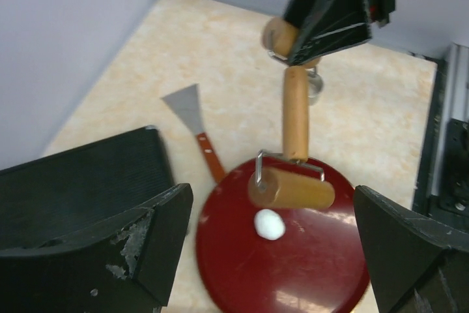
The depth of the dough relative to the wooden roller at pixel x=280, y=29, from the camera's perspective: farther.
toward the wooden roller, the camera-relative depth direction for the round red plate at pixel x=299, y=273: closer
To line up with the gripper, the round red plate at pixel x=299, y=273 should be shifted sideways, as seen in the image, to the left.
the on-screen vertical direction for getting the wooden roller to the round red plate at pixel x=299, y=273 is down
Vertical direction of the round red plate at pixel x=299, y=273 from the dough in the frame: down
